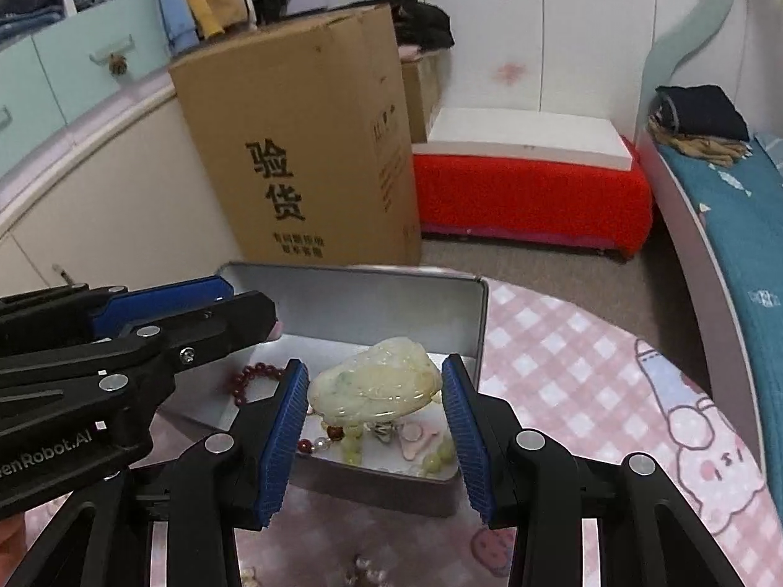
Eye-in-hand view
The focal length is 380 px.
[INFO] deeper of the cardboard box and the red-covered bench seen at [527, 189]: The red-covered bench
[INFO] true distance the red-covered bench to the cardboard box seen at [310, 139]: 66.6cm
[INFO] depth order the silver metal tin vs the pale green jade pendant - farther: The silver metal tin
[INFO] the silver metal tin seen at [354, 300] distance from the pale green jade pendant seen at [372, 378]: 8.5cm
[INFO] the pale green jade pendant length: 4.0cm
